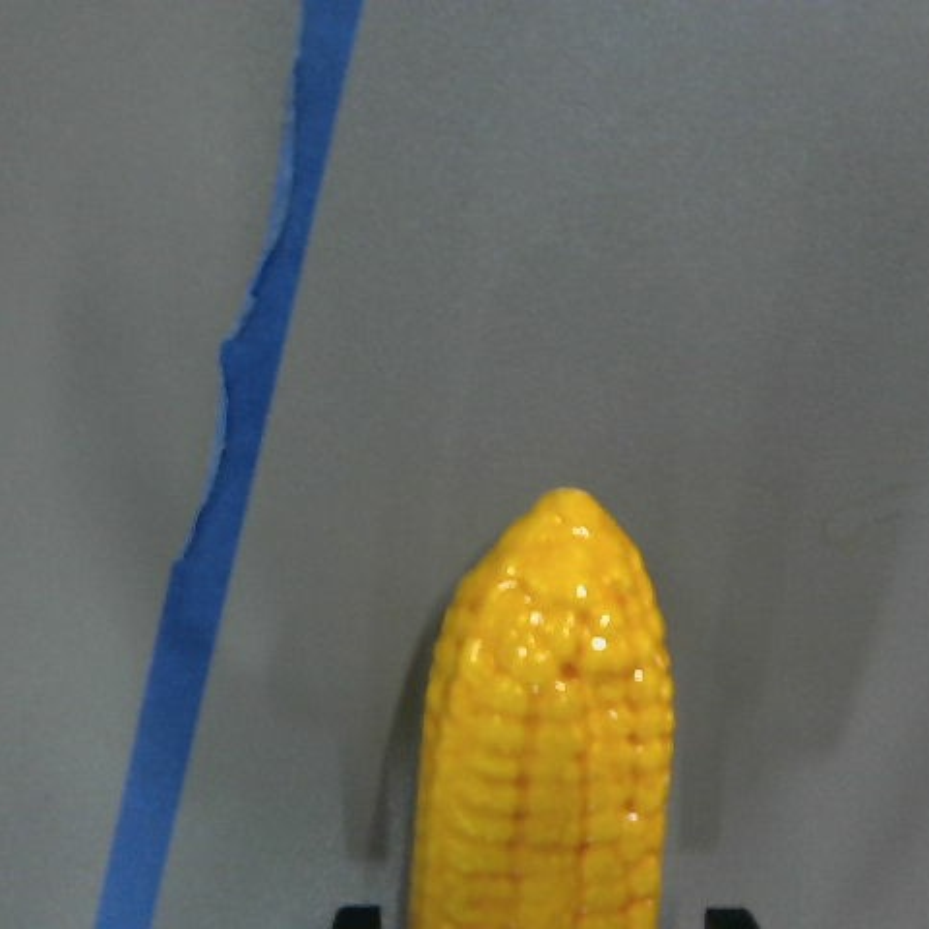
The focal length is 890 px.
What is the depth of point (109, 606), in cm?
15.6
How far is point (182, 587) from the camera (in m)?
0.16
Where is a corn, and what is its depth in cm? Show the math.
Pixel: (546, 753)
Endpoints: (426, 704), (671, 722)
Size in the image = √((671 − 426)² + (722 − 704)²) = 246 px
Real size ≈ 3.8 cm
Distance = focal length × real size ÷ size in the image = 890 × 3.8 ÷ 246 = 13.7 cm
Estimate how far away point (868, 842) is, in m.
0.17
